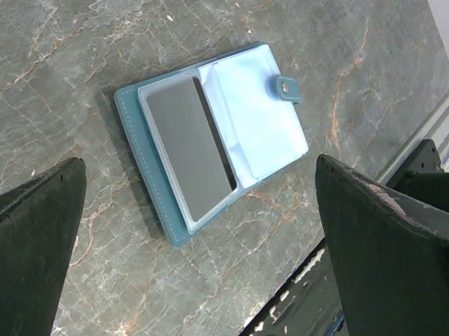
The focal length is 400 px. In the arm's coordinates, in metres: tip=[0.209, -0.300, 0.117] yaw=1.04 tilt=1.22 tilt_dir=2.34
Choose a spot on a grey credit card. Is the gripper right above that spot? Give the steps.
Grey credit card: pixel (179, 111)
Spot straight below the gripper: (91, 185)
Offset right in the picture ≈ 0.052 m
Offset up in the picture ≈ 0.050 m
Picture right, in the arm's axes = (cos(yaw), sin(yaw)) = (cos(1.04), sin(1.04)) = (0.506, 0.862)
Picture up, in the arm's axes = (-sin(yaw), cos(yaw)) = (-0.862, 0.506)
Move = offset right × picture right + offset up × picture up = 0.052 × (0.506, 0.862) + 0.050 × (-0.862, 0.506) = (-0.017, 0.070) m
New position = tip + move = (0.209, -0.300) + (-0.017, 0.070) = (0.192, -0.230) m
Length of the move = √((-0.017)² + 0.070²) = 0.072 m
Lined up (within 0.02 m)? 0.072 ≥ 0.02, so no
